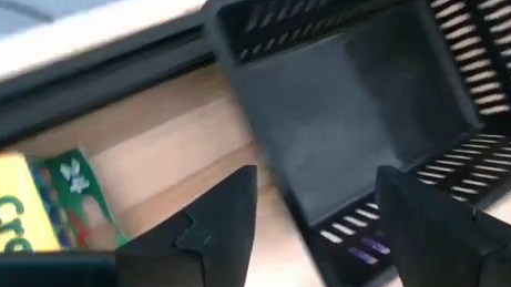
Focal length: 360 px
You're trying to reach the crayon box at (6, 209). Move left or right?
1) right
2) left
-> 2)
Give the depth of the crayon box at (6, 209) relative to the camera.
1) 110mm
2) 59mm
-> 1)
